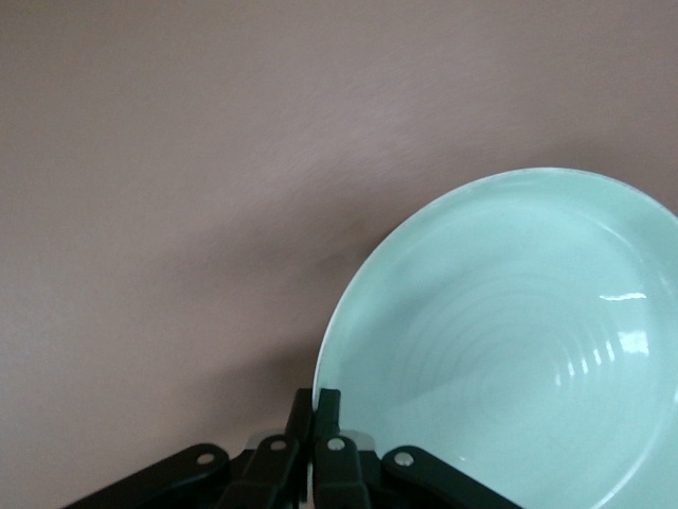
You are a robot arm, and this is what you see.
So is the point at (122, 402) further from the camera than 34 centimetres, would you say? no
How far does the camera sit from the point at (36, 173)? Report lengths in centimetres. about 18.1 centimetres
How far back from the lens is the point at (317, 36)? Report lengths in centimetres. about 16.9 centimetres
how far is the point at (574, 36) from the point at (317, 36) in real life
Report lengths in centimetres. about 10.5 centimetres
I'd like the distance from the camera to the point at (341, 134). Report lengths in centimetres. about 17.5 centimetres
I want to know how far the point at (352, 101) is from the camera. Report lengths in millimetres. about 173 millimetres
